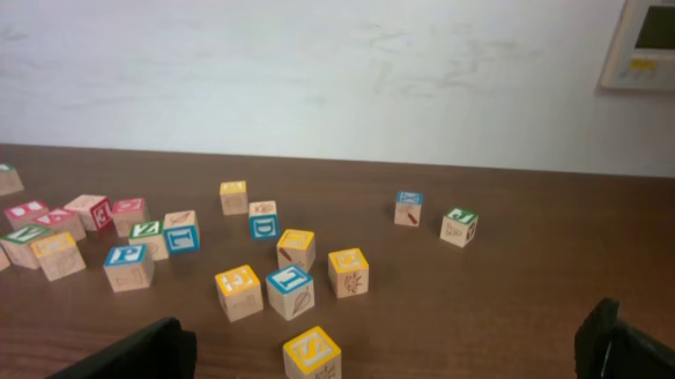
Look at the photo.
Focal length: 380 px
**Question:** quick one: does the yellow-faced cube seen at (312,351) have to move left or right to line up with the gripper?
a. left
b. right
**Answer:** b. right

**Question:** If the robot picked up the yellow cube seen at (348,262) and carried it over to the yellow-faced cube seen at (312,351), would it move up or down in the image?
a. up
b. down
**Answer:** b. down

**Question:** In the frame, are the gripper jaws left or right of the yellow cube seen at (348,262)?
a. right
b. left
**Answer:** a. right

